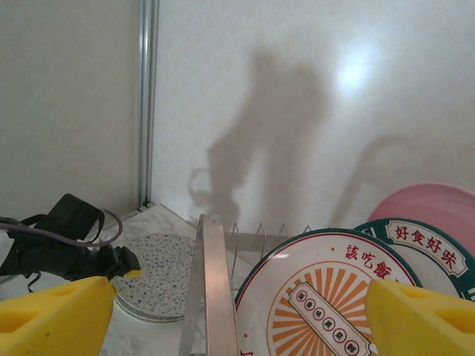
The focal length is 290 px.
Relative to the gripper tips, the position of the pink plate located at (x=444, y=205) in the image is higher.
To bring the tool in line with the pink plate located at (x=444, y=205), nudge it right.
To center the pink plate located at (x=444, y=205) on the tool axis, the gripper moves 18 cm right and 6 cm down.
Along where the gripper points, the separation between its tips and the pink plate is 16 cm.
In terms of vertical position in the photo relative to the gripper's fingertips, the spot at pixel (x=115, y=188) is further up.
